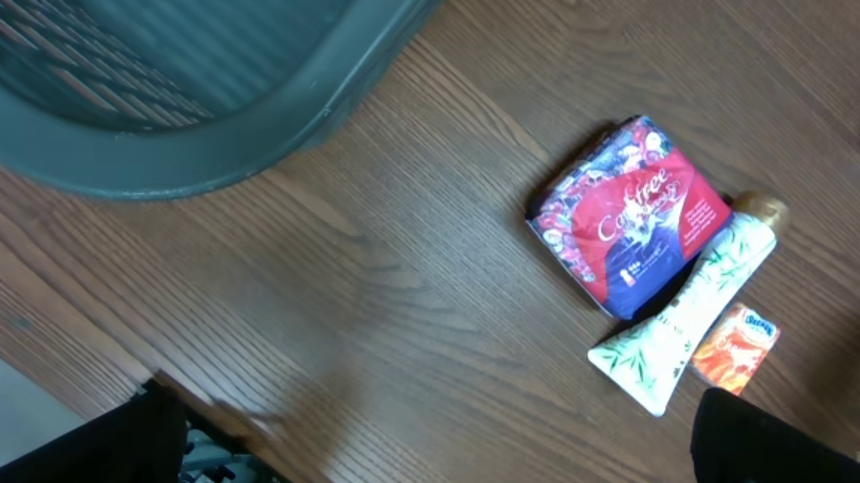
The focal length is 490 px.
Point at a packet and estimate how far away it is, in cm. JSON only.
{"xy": [630, 213], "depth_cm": 38.0}
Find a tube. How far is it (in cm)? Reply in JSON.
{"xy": [643, 356], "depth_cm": 40.4}
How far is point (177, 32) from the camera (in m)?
0.391
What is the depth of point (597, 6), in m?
0.433
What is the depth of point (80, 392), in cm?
39.1
